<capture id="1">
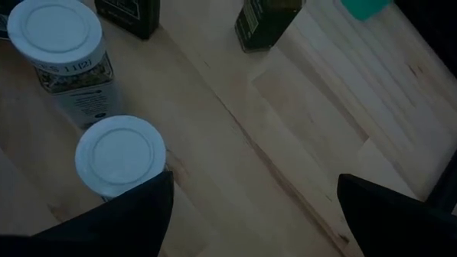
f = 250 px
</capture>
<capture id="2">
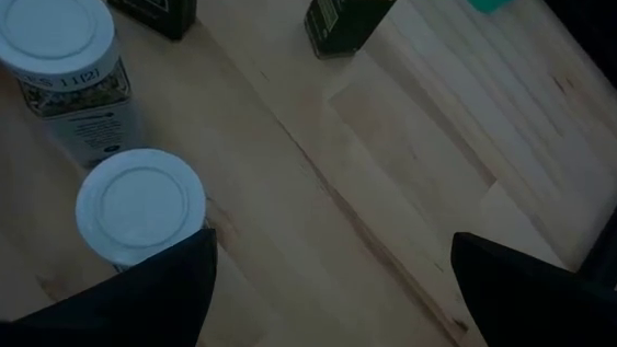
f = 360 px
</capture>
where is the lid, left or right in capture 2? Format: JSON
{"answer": "left"}
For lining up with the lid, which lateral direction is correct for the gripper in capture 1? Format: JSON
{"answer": "left"}
